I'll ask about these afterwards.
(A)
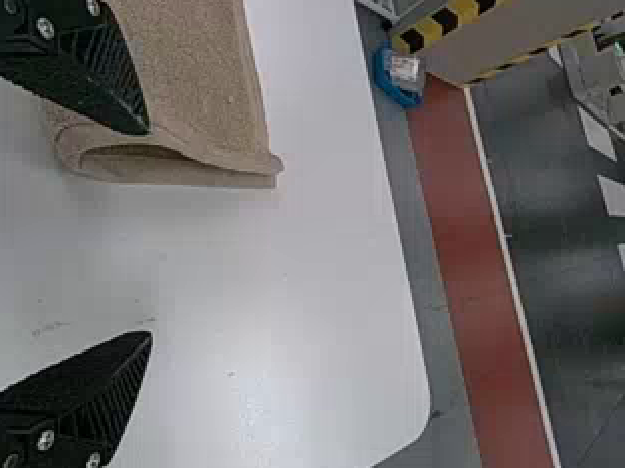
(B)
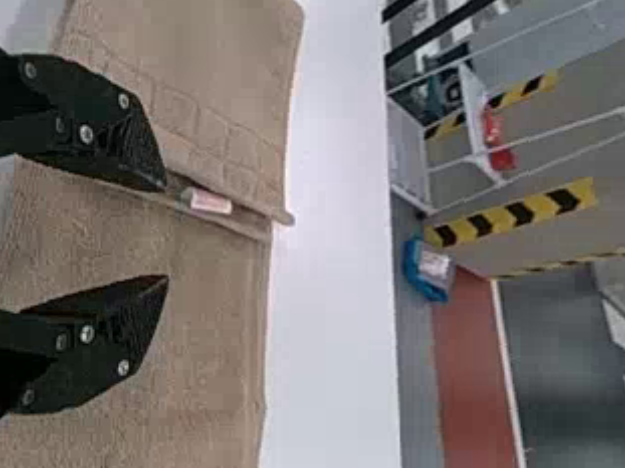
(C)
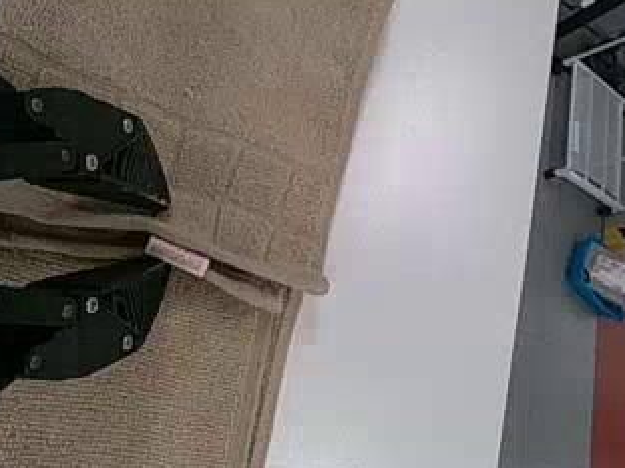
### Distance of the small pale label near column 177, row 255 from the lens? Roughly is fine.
Its depth is about 0.2 meters.

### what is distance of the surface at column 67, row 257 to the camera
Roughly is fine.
Roughly 0.2 meters.

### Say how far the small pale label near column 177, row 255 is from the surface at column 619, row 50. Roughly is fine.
I get 2.7 meters.

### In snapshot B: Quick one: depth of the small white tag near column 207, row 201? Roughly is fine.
It's 0.3 meters away.

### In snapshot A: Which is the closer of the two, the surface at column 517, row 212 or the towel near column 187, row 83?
It's the towel near column 187, row 83.

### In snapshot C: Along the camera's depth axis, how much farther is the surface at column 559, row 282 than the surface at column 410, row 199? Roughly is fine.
Close to 1.4 meters.

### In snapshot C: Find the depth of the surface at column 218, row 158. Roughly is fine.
0.2 meters or so.

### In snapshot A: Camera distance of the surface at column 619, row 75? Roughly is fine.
About 5.5 meters from the camera.

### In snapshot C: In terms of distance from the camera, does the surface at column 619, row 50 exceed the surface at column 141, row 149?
Yep.

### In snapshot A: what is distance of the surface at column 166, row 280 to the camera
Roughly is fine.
Estimated at 0.3 meters.

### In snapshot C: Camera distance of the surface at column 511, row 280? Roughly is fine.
Looks like 0.3 meters.

